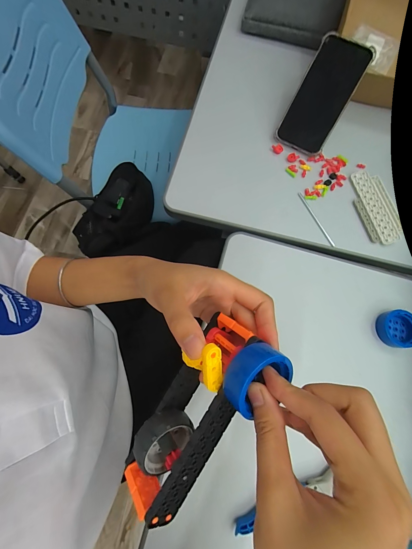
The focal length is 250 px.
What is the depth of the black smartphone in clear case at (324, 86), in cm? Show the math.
Edge pixels: (352, 41), (296, 150)
Actual span ≈ 19.4 cm
Span in pixels = √((352 − 296)² + (150 − 41)²) = 123 px
Depth = focal length × actual span / span in pixels = 250 × 19.4 / 123 = 39.4 cm
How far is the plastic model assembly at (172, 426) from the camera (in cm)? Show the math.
Edge pixels: (280, 352), (138, 518)
Actual span ≈ 17.0 cm
Span in pixels = √((280 − 138)² + (518 − 352)²) = 218 px
Depth = focal length × actual span / span in pixels = 250 × 17.0 / 218 = 19.5 cm
